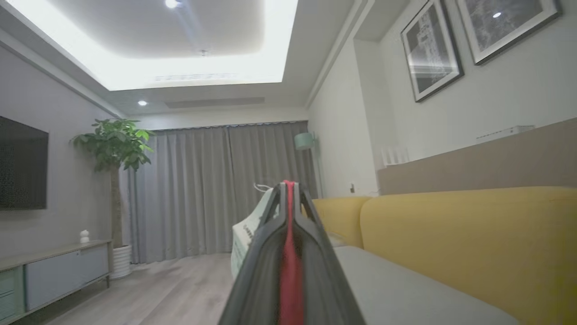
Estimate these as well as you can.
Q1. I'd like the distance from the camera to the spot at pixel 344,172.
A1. Somewhere near 99.3 in.

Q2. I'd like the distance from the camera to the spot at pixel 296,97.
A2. Somewhere near 139.6 in.

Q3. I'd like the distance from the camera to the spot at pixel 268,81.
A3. Somewhere near 116.3 in.

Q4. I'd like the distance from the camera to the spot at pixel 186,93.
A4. Somewhere near 123.0 in.

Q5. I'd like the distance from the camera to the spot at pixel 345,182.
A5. Somewhere near 98.3 in.

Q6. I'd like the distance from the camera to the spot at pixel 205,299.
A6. Somewhere near 67.5 in.

